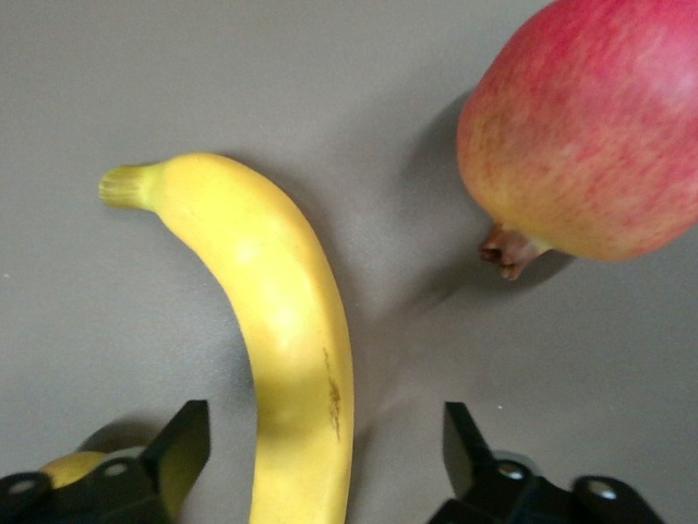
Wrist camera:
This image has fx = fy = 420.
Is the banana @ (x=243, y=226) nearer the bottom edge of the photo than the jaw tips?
no
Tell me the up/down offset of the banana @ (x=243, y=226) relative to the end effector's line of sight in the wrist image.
up 7.7 cm
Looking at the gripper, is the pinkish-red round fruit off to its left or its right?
right
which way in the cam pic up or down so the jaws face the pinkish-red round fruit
up
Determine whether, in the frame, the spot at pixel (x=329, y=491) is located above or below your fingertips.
below
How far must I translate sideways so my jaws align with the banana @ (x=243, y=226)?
left 2.6 cm
